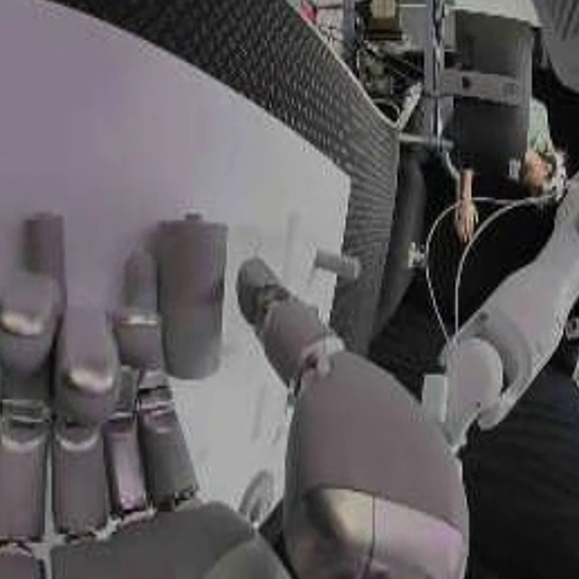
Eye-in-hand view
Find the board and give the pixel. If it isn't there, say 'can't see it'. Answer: 77,108
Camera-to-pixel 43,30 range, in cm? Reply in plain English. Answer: Pixel 43,30 is at a depth of 7.0 centimetres.
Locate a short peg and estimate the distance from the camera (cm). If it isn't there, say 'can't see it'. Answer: 331,265, 29.2 centimetres
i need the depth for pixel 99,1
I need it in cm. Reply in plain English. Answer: Looking through the camera, pixel 99,1 is about 8.7 centimetres away.
